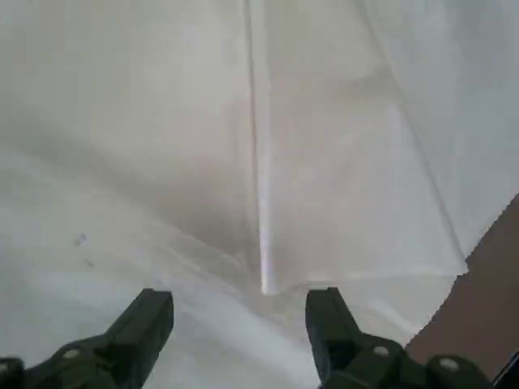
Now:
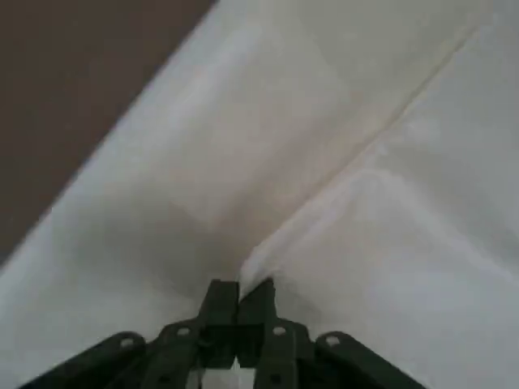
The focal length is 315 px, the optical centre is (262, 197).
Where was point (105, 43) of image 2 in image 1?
out of view
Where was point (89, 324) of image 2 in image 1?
[13, 123]
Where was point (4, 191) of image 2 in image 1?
out of view
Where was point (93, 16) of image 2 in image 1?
out of view
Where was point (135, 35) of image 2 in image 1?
out of view
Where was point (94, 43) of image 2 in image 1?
out of view
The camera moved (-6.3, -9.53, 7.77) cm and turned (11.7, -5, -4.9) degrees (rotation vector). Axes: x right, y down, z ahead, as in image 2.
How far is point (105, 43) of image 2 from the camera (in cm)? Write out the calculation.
In image 1: out of view, so can't triangulate
Depth by eye ≈ 17.7 cm
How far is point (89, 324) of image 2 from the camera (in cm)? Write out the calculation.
In image 1: (13, 123)
Lens distortion: small
Corrected for the turn = (13, 123) rotated by (-11.7, 5, 4.9) degrees = (65, 173)
Disparity in y = 173 - 324 = -151 px
Pixels from centre = 173 - 197 = -24 px
Depth = (focal length * move down - pixels from centre * move ahead) / disparity = (315 * (-9.53) - (-24) * 7.77) / (-151) = (-3001.95 - (-186.48)) / (-151) = -2815.47 / (-151) = 18.6 cm
